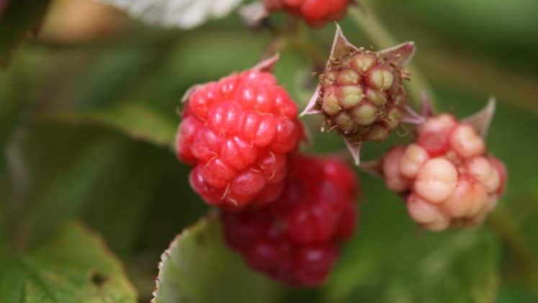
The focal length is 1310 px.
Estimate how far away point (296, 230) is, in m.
0.16
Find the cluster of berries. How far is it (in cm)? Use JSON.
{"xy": [350, 105], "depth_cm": 14.3}
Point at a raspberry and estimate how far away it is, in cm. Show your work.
Position in the image: (238, 137)
Opposite edges: (222, 207), (258, 63)
Size in the image = √((258 − 222)² + (207 − 63)²) = 148 px
Real size ≈ 1.7 cm
Depth = focal length × real size ÷ size in the image = 1310 × 1.7 ÷ 148 = 15.0 cm
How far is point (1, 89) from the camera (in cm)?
20.2
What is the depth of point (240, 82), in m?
0.15
